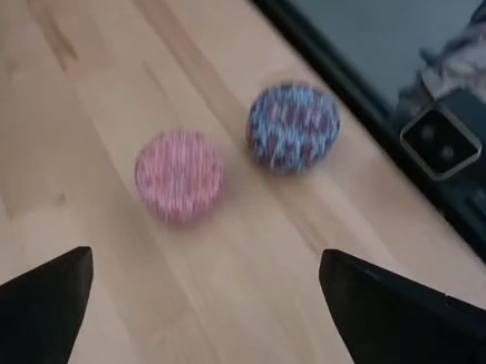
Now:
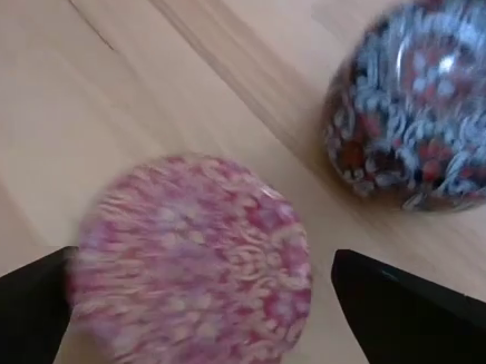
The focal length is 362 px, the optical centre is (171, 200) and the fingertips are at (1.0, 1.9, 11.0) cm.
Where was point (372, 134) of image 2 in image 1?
[253, 131]
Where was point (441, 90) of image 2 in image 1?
[281, 117]
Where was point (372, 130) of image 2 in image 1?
[253, 130]
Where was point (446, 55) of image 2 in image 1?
[286, 106]
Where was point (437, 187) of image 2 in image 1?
[274, 152]
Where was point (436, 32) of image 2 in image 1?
[284, 98]
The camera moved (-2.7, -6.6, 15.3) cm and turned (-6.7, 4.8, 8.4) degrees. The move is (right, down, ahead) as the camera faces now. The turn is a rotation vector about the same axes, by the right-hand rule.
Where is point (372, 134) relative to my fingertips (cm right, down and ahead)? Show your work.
Same point in image 1: (253, 131)
Lens distortion: small
With the camera's turn undone = (253, 131) rotated by (6.7, -4.8, -8.4) degrees = (210, 78)
Shift in x = 210 - 372 = -162 px
Pixels from centre = 210 - 171 = 39 px
Depth = (focal length × move right - pixels from centre × move ahead) / shift = (362 × (-2.7) - 39 × 15.3) / (-162) = (-977.4 - 596.7) / (-162) = -1574.1 / (-162) = 9.7 cm
Right of the camera = (x - centre x) × depth / focal length = (372 - 171) × 9.7 / 362 = 5.4 cm
Down from the camera = (y - centre y) × depth / focal length = (134 - 200) × 9.7 / 362 = -1.8 cm
Offset = (right, down, depth) - fingertips = (5.4, -1.8, 9.7) - (1.0, 1.9, 11.0) = (4.4, -3.7, -1.3) cm
If I closed now, would that point be between the fingertips? no
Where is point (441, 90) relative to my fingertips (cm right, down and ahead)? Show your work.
Same point in image 1: (281, 117)
Lens distortion: small
With the camera's turn undone = (281, 117) rotated by (6.7, -4.8, -8.4) degrees = (236, 60)
Shift in x = 236 - 441 = -205 px
Pixels from centre = 236 - 171 = 65 px
Depth = (focal length × move right - pixels from centre × move ahead) / shift = (362 × (-2.7) - 65 × 15.3) / (-205) = (-977.4 - 994.5) / (-205) = -1971.9 / (-205) = 9.6 cm
Right of the camera ≈ 7.3 cm
Down from the camera ≈ -3.0 cm
Offset = (right, down, depth) - fingertips = (7.3, -3.0, 9.6) - (1.0, 1.9, 11.0) = (6.3, -4.9, -1.4) cm
If I closed now, would that point be between the fingertips? no
